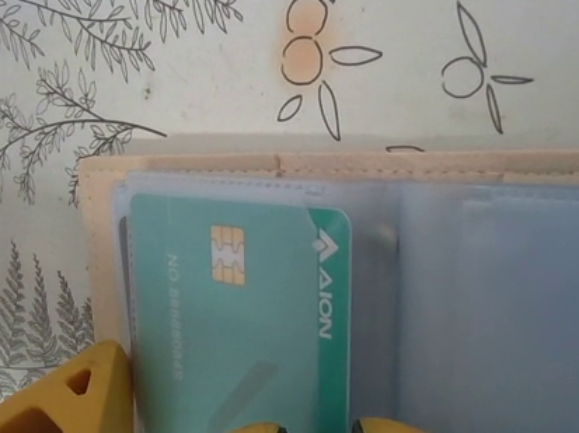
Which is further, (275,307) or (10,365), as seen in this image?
(10,365)

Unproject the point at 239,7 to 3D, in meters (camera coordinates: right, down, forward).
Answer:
(-0.010, -0.042, 0.114)

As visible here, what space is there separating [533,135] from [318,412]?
0.060 m

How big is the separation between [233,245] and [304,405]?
32mm

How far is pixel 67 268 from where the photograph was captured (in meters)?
0.161

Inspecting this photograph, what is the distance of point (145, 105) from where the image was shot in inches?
5.26

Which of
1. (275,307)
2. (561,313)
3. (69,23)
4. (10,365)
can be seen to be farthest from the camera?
(10,365)

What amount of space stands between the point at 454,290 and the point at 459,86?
0.033 meters

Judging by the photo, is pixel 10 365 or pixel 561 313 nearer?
pixel 561 313

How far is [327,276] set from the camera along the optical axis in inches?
3.65

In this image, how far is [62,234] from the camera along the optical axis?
0.527 ft

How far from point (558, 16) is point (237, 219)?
0.061 meters

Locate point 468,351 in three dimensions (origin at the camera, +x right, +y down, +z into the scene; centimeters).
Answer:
(2.9, 2.2, 8.7)

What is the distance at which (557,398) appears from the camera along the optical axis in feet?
0.262

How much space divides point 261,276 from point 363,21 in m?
0.048

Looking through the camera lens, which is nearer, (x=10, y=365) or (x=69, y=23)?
(x=69, y=23)

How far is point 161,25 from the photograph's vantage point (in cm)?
12.7

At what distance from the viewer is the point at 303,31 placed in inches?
4.13

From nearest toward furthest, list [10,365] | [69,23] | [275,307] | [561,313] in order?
[561,313] → [275,307] → [69,23] → [10,365]

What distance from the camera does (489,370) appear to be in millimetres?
86

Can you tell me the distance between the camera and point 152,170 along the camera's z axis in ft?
0.441

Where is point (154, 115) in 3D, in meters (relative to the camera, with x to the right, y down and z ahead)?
(-0.031, -0.023, 0.132)

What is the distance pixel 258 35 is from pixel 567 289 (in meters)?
0.074
